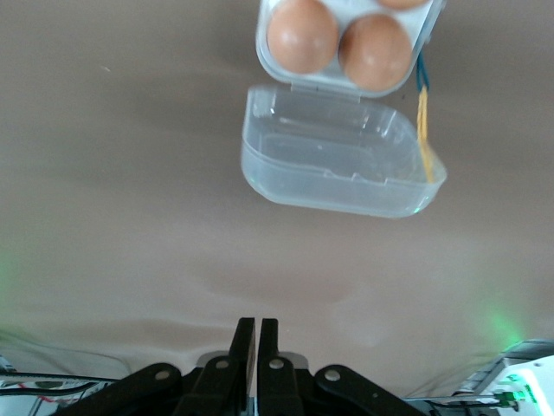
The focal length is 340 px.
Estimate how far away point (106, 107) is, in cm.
26.4
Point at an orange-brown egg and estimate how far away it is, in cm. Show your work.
Location: (303, 28)
Endpoints: (267, 36), (338, 36)
Apparent size = 338 - 267 = 71 px
True size ≈ 4.2 cm
Distance = focal length × true size / apparent size = 340 × 4.2 / 71 = 20.1 cm
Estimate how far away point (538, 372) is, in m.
0.549
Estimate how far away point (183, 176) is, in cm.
30.9
